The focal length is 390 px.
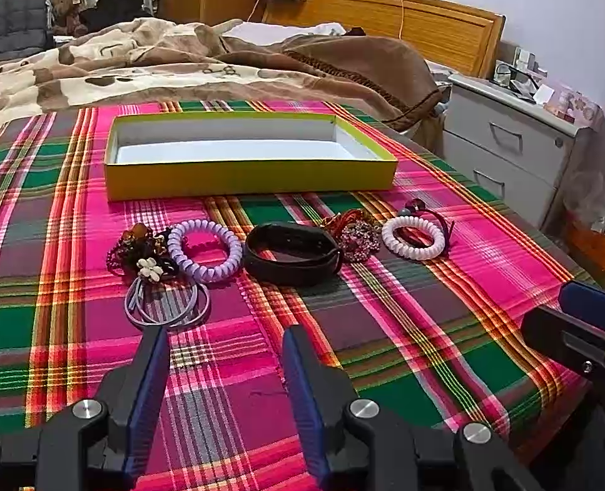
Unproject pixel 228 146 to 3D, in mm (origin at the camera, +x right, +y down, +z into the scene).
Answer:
(-83, -113, 423)

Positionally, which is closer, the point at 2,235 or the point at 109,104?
the point at 2,235

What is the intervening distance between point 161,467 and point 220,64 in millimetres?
1194

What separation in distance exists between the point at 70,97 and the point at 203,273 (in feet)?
2.535

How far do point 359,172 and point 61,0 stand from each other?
2.564 metres

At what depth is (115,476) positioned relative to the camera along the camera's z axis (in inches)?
2.32

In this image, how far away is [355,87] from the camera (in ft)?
3.241

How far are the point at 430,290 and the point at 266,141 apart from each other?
0.281 m

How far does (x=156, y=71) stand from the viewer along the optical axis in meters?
1.018

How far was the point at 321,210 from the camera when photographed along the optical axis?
335 mm

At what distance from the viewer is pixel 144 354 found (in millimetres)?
95

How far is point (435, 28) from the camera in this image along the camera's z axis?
4.283ft

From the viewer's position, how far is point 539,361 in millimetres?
218

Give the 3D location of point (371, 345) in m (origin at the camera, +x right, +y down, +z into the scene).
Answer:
(0.041, 0.057, 0.212)

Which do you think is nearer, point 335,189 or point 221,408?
point 221,408

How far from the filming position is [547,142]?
0.818 metres

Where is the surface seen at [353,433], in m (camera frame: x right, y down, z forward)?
(0.013, 0.041, 0.078)

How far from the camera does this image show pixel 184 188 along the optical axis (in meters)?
0.311

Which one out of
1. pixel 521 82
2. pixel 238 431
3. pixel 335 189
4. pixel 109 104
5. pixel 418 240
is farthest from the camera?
pixel 521 82

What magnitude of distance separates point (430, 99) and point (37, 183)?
99.9 centimetres

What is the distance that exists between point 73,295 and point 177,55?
1.173 m

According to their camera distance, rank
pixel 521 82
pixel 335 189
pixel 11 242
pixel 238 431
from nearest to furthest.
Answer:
pixel 238 431, pixel 11 242, pixel 335 189, pixel 521 82

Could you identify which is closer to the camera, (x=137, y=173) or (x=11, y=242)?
(x=11, y=242)
